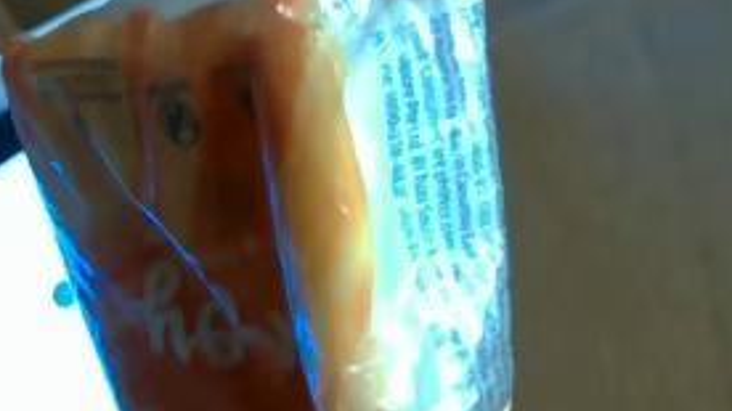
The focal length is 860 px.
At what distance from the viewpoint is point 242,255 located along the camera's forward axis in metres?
0.082

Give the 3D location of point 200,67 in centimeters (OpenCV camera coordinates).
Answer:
(-1.4, -1.2, 7.5)

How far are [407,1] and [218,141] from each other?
0.021 meters

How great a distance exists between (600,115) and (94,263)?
0.441ft

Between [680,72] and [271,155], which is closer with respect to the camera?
[271,155]

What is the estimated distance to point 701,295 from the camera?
209 millimetres

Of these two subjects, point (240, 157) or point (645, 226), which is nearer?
point (240, 157)

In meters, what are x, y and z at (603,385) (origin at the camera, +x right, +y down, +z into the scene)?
(0.065, 0.049, 0.232)

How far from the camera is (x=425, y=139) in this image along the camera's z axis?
7.7 cm

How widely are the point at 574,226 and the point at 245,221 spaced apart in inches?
5.71

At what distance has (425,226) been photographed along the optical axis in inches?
3.05

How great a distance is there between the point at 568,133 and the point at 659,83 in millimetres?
24

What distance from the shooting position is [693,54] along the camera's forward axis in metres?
0.181

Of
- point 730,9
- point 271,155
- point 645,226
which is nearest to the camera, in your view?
point 271,155

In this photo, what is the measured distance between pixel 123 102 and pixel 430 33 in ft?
0.095

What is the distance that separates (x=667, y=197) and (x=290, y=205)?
0.150m

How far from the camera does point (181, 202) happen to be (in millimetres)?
82

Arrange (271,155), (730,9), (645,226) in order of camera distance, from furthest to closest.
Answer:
(645,226), (730,9), (271,155)

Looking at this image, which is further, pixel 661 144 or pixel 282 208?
pixel 661 144

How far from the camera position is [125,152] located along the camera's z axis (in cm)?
8.3

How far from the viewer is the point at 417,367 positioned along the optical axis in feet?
0.255

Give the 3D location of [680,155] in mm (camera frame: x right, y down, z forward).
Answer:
(72, -12, 193)

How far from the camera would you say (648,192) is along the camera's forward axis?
200 mm
